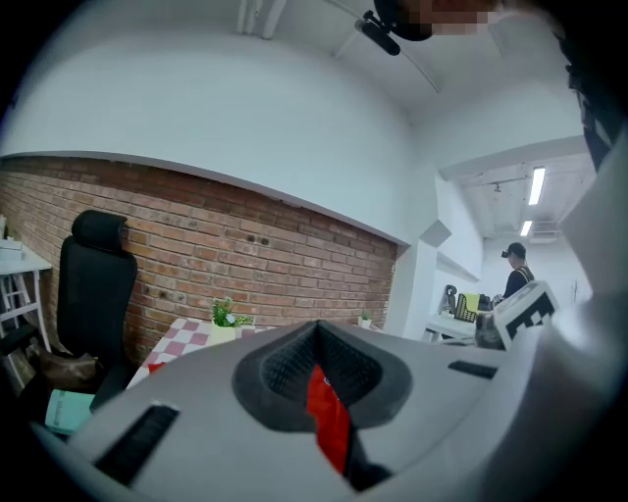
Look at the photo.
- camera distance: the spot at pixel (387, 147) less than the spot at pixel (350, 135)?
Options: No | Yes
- No
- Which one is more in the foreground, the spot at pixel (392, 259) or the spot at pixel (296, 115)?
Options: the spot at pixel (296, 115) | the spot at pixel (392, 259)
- the spot at pixel (296, 115)
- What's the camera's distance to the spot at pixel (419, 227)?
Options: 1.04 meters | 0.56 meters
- 1.04 meters
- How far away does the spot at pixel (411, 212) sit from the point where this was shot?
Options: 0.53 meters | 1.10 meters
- 1.10 meters
